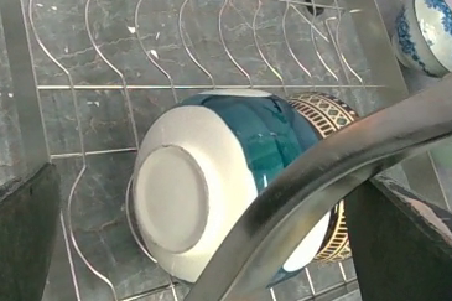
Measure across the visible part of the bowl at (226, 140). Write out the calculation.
Real span ≈ 10.3 cm
Edges: (142, 239), (269, 93)
Span in pixels = √((269 - 142)² + (239 - 93)²) = 194 px
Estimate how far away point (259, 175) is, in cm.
25.3
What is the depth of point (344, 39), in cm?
61.1
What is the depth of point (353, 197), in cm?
13.6
